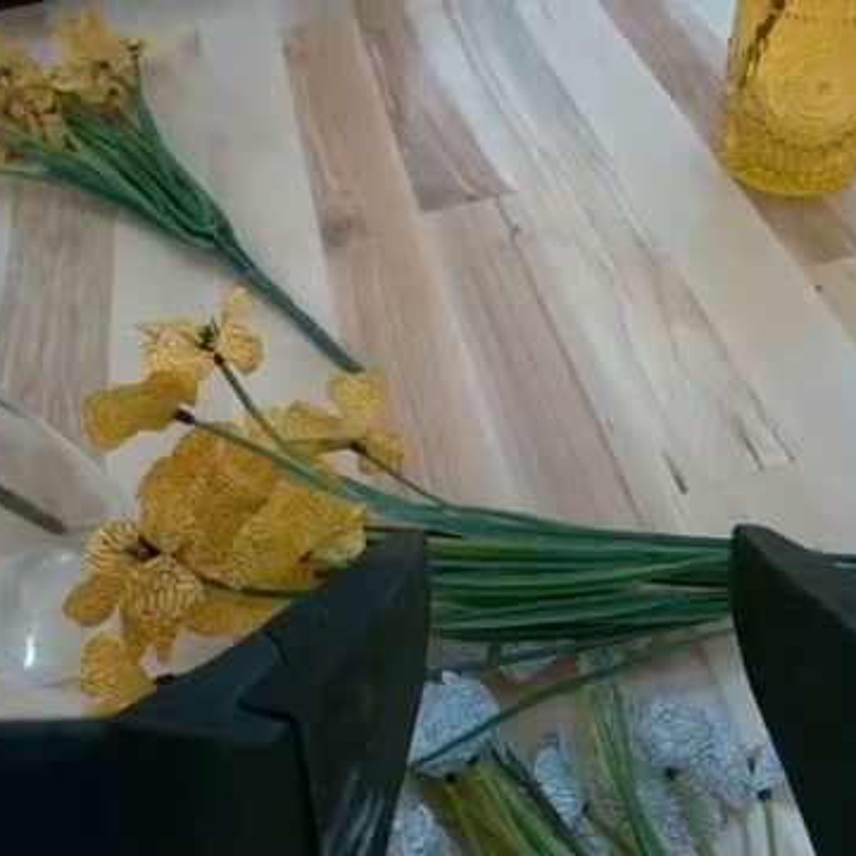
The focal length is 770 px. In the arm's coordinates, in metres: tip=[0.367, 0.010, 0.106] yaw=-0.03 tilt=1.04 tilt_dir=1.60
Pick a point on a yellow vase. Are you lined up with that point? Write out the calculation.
Yellow vase: at (814, 51)
Where the gripper would land if lowered vertically: (585, 773)
Offset right in the picture: about 0.102 m
Offset up in the picture: about 0.237 m
Picture right, in the arm's axes = (cos(yaw), sin(yaw)) = (cos(-0.03), sin(-0.03)) = (1.000, -0.030)
Picture up, in the arm's axes = (-sin(yaw), cos(yaw)) = (0.030, 1.000)
Move = offset right * picture right + offset up * picture up = 0.102 * (1.000, -0.030) + 0.237 * (0.030, 1.000) = (0.109, 0.234) m
New position = tip + move = (0.367, 0.010) + (0.109, 0.234) = (0.476, 0.244) m
Distance to move = sqrt(0.109^2 + 0.234^2) = 0.258 m
Lined up (within 0.02 m)? 0.258 >= 0.02, so no
